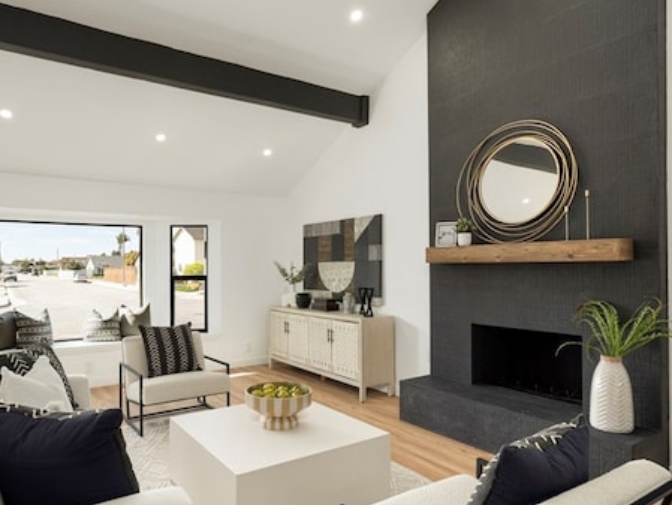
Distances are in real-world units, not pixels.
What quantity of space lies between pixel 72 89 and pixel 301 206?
3143mm

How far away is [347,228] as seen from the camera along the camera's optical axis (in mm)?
5540

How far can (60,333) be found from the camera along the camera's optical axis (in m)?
5.34

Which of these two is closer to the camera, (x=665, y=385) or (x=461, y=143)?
(x=665, y=385)

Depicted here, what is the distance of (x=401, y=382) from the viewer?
415 cm

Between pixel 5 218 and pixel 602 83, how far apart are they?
18.7 ft

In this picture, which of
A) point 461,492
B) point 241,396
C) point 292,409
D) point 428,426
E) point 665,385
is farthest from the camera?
point 241,396

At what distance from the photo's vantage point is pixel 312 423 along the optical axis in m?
2.72

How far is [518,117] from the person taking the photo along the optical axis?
3813mm

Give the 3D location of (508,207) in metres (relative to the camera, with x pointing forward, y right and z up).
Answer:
(3.81, 1.30, 0.34)

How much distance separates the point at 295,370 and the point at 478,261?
122 inches

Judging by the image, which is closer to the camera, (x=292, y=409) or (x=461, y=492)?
(x=461, y=492)

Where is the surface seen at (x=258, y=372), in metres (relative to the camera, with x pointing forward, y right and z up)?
(5.85, -0.98, -1.49)

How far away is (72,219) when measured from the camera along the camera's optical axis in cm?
547

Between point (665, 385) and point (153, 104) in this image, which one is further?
point (153, 104)

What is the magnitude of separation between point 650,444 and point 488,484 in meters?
2.20

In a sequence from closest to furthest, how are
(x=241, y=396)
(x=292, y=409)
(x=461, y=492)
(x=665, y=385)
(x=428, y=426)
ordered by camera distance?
(x=461, y=492) < (x=292, y=409) < (x=665, y=385) < (x=428, y=426) < (x=241, y=396)

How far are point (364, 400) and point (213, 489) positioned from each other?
2.63 m

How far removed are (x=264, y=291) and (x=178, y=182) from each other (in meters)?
1.83

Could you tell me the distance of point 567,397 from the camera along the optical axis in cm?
371

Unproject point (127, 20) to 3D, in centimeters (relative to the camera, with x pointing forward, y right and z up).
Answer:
(346, -156, 173)

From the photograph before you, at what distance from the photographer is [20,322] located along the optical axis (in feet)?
15.1

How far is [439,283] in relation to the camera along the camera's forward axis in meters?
4.35
